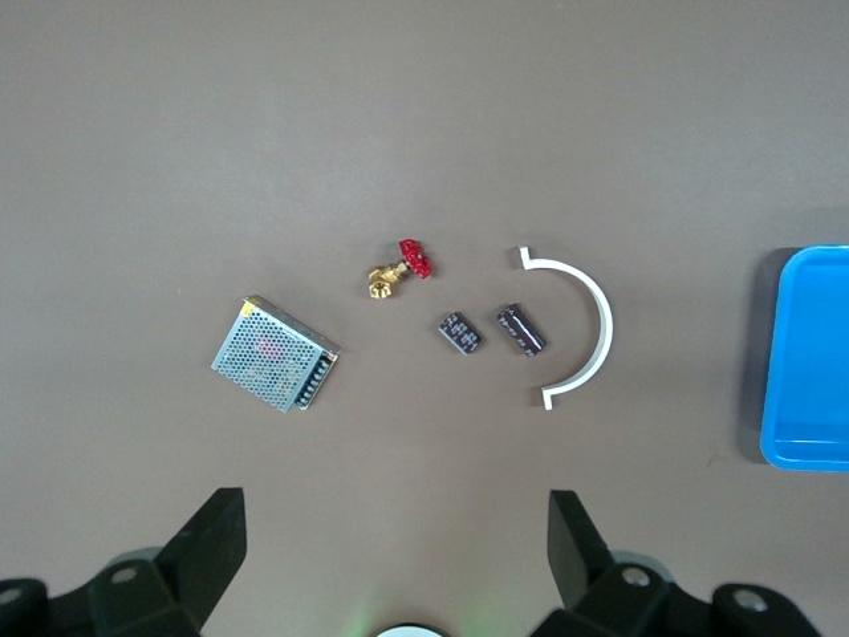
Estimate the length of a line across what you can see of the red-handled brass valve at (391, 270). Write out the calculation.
Real size ≈ 7.2 cm
Endpoints: (369, 281), (424, 254)
Size in the image = sqrt((424 - 369)^2 + (281 - 254)^2) = 61 px
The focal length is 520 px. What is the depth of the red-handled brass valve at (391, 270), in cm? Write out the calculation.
Distance = focal length * real size / size in the image = 520 * 7.2 / 61 = 61.4 cm
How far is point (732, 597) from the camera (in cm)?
9.7
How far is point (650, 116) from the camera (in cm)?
57.5
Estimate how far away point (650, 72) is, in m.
0.566
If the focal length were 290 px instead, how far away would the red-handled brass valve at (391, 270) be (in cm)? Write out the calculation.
Distance = focal length * real size / size in the image = 290 * 7.2 / 61 = 34.2 cm
